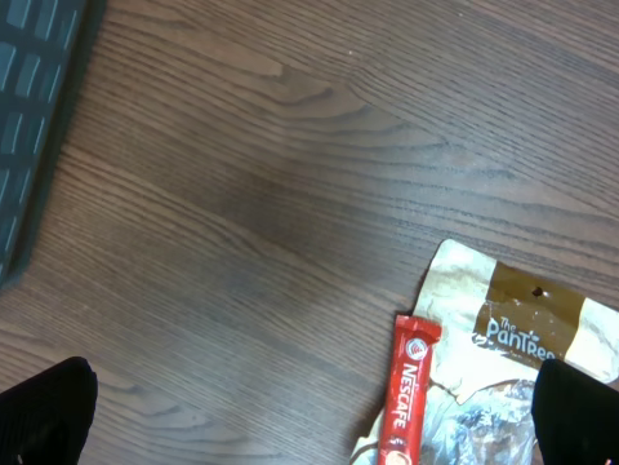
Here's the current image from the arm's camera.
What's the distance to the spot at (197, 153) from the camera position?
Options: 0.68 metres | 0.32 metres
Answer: 0.32 metres
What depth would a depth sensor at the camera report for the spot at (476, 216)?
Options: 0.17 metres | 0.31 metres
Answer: 0.31 metres
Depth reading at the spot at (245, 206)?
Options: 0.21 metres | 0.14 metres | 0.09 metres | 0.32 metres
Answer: 0.32 metres
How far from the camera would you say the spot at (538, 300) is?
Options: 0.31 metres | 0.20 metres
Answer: 0.31 metres
